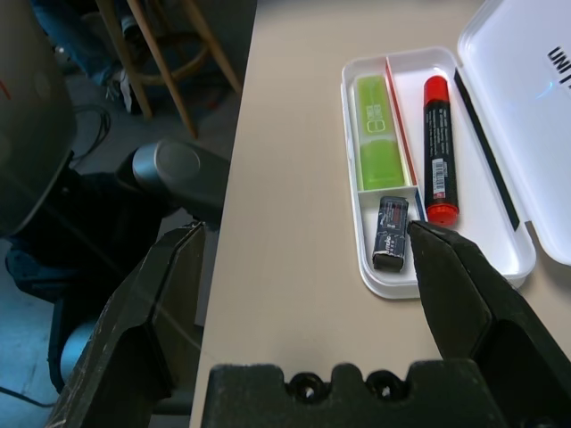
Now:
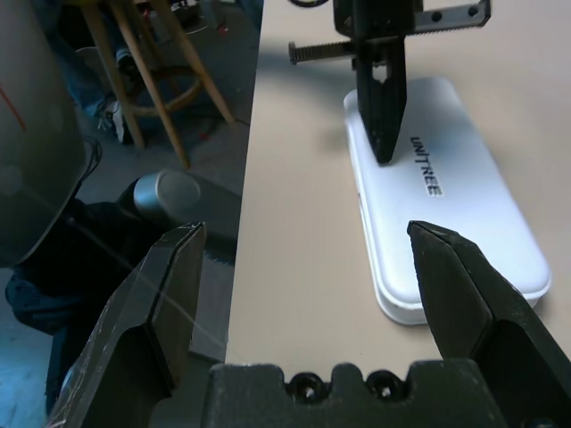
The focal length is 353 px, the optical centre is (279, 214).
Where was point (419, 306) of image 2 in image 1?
[405, 284]
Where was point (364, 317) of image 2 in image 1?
[348, 294]
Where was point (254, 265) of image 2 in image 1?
[239, 238]
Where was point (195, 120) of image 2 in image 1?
[203, 89]
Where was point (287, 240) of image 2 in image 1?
[274, 213]
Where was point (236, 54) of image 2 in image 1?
[246, 19]
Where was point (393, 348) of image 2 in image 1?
[375, 326]
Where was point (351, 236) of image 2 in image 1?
[341, 210]
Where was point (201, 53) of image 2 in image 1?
[209, 19]
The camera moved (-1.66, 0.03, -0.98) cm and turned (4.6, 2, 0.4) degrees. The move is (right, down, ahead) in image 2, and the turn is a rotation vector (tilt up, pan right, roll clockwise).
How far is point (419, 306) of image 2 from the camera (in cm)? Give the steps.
Match in image 1: (405, 284)
Lens distortion: small
With the camera's turn undone = (405, 284) rotated by (-4.6, -2, -0.4) degrees = (394, 312)
Parallax in x = 394 - 419 = -25 px
Pixels from centre = 394 - 279 = 115 px
Depth = (focal length × move right - pixels from centre × move ahead) / parallax = (353 × (-1.66) - 115 × (-0.98)) / (-25) = (-585.98 - (-112.7)) / (-25) = -473.28 / (-25) = 18.9 cm
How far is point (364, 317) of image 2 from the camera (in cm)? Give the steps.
Match in image 1: (348, 294)
Lens distortion: small
With the camera's turn undone = (348, 294) rotated by (-4.6, -2, -0.4) degrees = (337, 323)
Parallax in x = 337 - 364 = -27 px
Pixels from centre = 337 - 279 = 58 px
Depth = (focal length × move right - pixels from centre × move ahead) / parallax = (353 × (-1.66) - 58 × (-0.98)) / (-27) = (-585.98 - (-56.84)) / (-27) = -529.14 / (-27) = 19.6 cm
